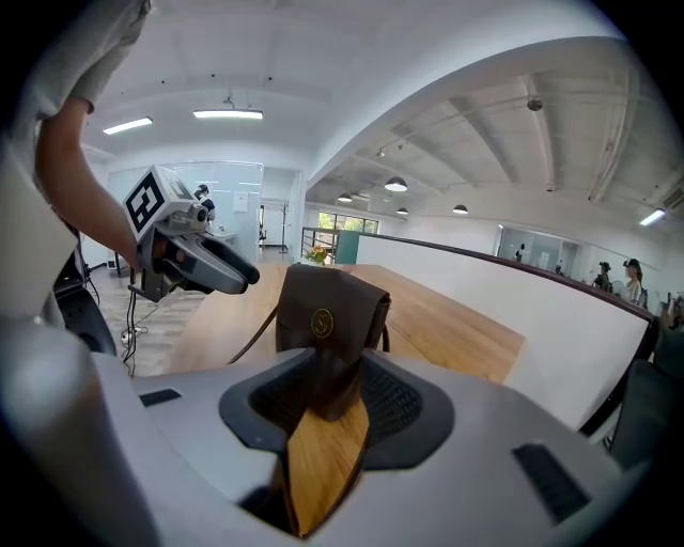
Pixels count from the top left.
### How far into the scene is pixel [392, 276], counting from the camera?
3.2 ft

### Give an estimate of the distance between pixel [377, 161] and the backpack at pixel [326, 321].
18.5 ft

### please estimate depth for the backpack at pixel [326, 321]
0.6 ft

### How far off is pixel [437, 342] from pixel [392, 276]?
2.0 ft

